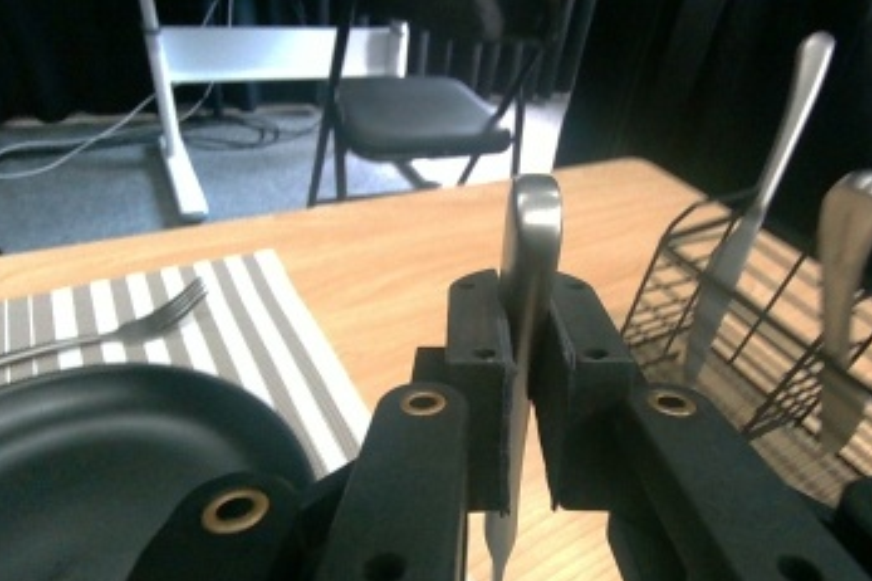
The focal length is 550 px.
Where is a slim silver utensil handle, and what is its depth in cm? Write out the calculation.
Position in the image: (807, 79)
Edges: (684, 363), (823, 34)
Apparent span = √((823 - 684)² + (363 - 34)²) = 357 px
Real span ≈ 21.1 cm
Depth = focal length · real span / apparent span = 550 · 21.1 / 357 = 32.5 cm
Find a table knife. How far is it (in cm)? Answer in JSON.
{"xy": [536, 267], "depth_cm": 8.5}
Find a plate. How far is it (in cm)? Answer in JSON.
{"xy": [74, 453], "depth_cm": 26.9}
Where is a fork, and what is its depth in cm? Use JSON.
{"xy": [159, 320], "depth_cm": 36.2}
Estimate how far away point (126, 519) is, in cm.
25.4
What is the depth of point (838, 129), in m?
1.218
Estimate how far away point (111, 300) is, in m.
0.374
